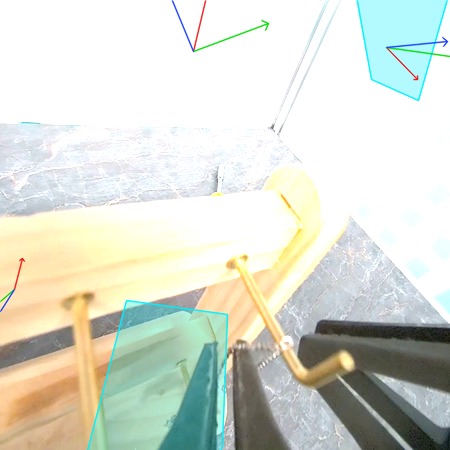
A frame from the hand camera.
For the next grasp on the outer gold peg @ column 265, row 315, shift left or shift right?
The outer gold peg @ column 265, row 315? right.
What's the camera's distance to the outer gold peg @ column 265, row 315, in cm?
It's 6.2 cm away.
